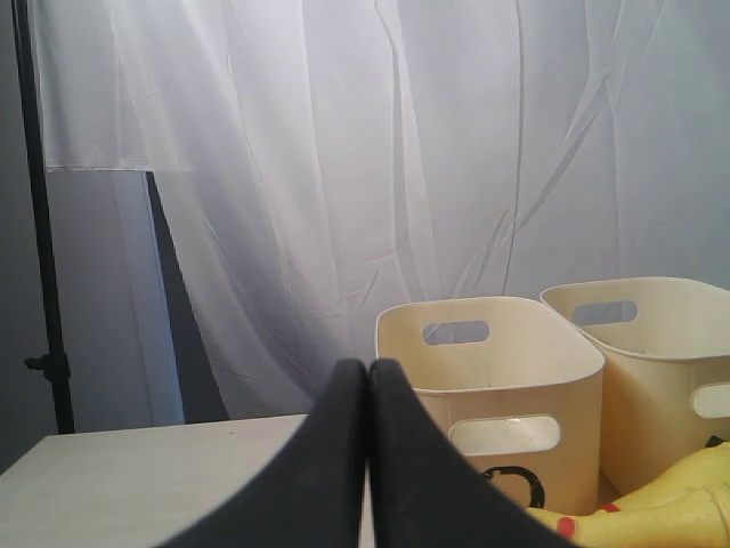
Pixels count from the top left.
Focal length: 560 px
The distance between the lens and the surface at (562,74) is 76.9 cm.
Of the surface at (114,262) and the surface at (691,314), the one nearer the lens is the surface at (691,314).
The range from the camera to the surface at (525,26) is 76.0 cm.
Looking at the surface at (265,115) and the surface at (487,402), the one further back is the surface at (265,115).
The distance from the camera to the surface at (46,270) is 80.5 cm.
